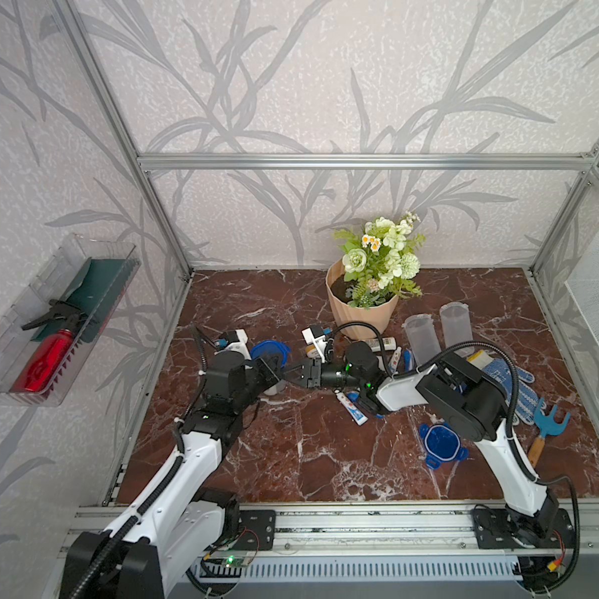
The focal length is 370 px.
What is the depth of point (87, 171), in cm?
81.3
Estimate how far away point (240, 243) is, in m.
1.201
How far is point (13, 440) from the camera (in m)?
0.636
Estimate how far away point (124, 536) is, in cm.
41.7
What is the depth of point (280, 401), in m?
0.939
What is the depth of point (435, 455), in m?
0.842
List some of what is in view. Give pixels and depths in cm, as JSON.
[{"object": "green white artificial flowers", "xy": [379, 265], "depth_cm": 85.9}, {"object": "aluminium front rail", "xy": [291, 531], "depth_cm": 76.1}, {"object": "red spray bottle", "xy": [42, 370], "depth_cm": 59.0}]
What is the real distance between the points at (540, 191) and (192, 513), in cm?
114.4
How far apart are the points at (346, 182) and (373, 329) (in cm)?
43.3
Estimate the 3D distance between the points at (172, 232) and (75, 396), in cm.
54.3
